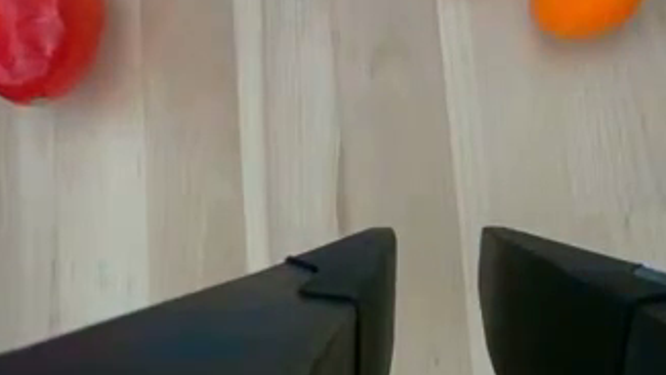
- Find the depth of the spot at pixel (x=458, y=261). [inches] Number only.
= 10.8
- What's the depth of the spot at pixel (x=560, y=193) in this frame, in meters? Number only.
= 0.264
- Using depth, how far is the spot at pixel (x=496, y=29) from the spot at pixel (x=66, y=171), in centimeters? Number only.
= 21.2
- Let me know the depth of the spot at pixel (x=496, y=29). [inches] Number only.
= 10.9
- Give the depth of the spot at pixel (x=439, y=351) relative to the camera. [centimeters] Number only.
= 27.3
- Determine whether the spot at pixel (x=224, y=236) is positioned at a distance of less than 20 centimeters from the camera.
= no
